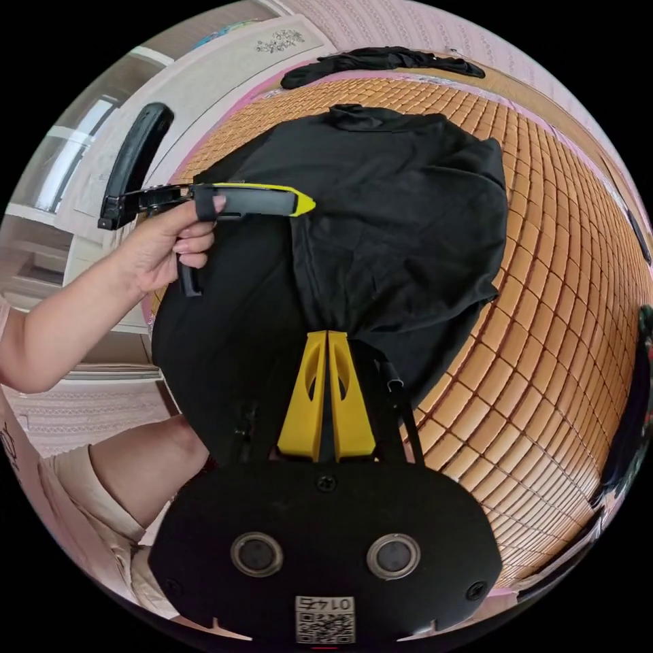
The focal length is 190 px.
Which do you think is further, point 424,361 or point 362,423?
point 424,361

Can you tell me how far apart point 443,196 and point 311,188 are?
0.548 ft

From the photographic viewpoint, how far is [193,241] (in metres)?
0.145

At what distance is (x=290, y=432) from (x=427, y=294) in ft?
0.544

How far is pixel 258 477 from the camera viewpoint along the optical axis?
0.043 m

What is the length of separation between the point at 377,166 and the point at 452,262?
0.157m

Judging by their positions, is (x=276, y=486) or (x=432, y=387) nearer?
(x=276, y=486)

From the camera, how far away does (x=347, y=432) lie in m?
0.063

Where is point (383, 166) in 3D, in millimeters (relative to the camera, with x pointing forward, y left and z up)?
(180, -74, 210)

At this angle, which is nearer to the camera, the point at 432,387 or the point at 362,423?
the point at 362,423

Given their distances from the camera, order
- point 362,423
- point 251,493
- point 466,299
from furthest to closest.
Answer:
point 466,299 → point 362,423 → point 251,493

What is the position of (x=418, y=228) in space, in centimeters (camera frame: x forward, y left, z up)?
(17.3, -10.1, 11.2)

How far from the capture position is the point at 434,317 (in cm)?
15.6

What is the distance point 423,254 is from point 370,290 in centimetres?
7.0

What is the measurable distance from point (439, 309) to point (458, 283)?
0.116 ft

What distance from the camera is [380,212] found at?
0.178 m

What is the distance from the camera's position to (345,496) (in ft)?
0.130

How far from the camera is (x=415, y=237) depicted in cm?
17.6

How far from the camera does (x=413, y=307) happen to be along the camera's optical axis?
0.165 m

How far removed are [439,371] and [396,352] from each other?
4.6 cm

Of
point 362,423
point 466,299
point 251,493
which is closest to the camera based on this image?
point 251,493

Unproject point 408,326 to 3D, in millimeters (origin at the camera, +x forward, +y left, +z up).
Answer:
(165, -76, 5)

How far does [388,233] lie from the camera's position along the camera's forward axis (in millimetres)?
184
